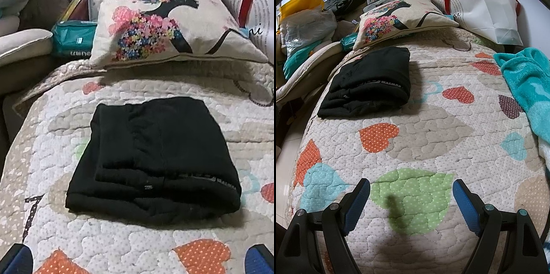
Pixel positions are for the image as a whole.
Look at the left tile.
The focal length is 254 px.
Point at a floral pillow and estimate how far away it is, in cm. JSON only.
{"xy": [161, 22], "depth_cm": 44.8}
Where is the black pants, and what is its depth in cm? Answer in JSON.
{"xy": [157, 157], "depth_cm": 26.0}
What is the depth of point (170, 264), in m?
0.235
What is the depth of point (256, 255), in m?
0.098
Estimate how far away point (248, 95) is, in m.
0.540
